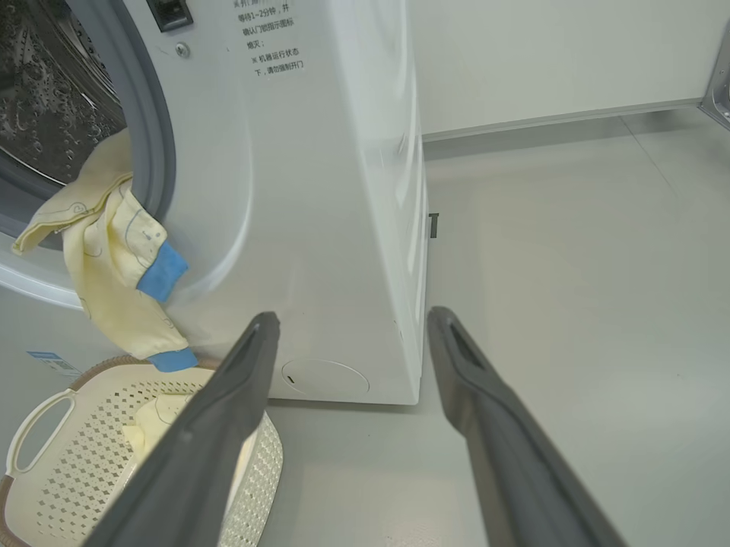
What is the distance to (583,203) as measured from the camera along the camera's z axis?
77.0 centimetres

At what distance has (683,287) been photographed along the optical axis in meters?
0.581

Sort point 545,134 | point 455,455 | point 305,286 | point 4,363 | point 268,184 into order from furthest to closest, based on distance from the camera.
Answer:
point 545,134
point 4,363
point 455,455
point 305,286
point 268,184

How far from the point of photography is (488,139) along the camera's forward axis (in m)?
1.028

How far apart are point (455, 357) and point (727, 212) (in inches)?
33.89

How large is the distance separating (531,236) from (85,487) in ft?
2.712

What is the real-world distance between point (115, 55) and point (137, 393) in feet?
1.506

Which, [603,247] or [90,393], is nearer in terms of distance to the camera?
[90,393]

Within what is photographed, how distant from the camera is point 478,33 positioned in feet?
2.569

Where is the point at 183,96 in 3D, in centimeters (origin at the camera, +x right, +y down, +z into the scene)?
(-12.6, -12.3, 26.5)

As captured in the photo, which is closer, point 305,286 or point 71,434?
point 305,286

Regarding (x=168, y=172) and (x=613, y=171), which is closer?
(x=168, y=172)

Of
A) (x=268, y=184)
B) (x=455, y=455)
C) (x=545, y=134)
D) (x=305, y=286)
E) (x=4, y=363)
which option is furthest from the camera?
(x=545, y=134)

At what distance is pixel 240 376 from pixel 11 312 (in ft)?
1.948

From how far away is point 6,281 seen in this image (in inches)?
17.03

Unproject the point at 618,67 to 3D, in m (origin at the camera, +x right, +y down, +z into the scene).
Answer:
(0.519, -0.421, 0.796)

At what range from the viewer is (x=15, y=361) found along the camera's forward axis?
30.45 inches

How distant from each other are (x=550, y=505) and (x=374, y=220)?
0.248 metres

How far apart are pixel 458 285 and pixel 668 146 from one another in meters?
0.616

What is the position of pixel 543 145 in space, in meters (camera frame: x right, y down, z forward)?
(0.439, -0.315, 0.957)

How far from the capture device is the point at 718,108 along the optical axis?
0.795m

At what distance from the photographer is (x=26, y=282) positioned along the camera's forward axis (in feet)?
1.439

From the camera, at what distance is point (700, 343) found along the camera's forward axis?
20.11 inches
